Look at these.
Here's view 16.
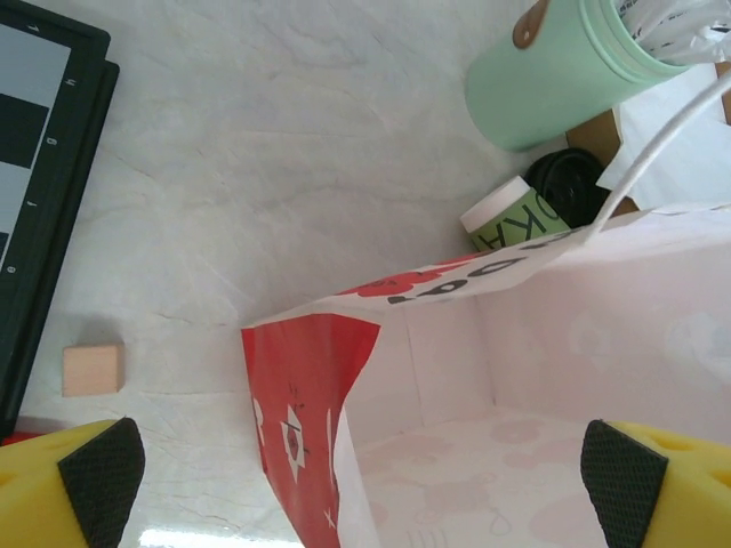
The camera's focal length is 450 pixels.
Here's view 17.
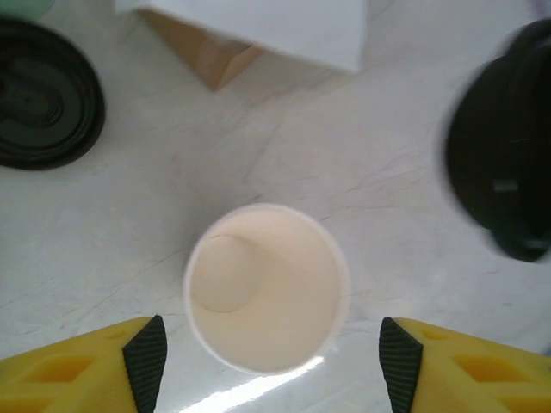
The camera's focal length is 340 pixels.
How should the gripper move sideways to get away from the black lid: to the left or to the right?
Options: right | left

right

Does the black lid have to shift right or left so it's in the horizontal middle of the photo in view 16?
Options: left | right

left

